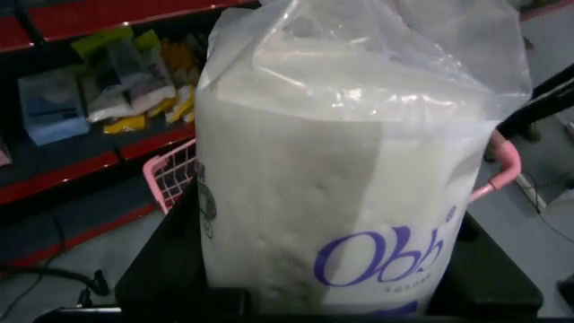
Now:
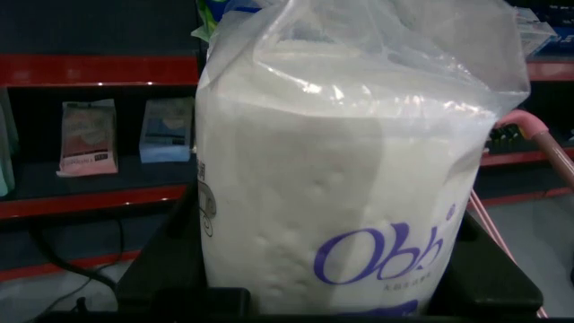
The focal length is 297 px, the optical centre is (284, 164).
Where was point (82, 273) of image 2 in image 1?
[28, 271]
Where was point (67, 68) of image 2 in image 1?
out of view
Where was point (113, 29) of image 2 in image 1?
out of view
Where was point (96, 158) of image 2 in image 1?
out of view
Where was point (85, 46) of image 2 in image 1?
out of view
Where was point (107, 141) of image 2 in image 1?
out of view
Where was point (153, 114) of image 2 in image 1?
[31, 92]
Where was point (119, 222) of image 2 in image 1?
[50, 212]
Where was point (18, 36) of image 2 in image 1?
out of view
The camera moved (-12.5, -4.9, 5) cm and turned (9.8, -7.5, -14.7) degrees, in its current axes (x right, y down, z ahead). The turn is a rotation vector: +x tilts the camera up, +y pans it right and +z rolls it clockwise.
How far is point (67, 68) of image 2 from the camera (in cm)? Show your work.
In image 1: out of view, so can't triangulate
Depth by eye ~ 37.0 cm
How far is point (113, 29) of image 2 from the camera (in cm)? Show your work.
In image 1: out of view, so can't triangulate
Depth by eye ~ 40.1 cm
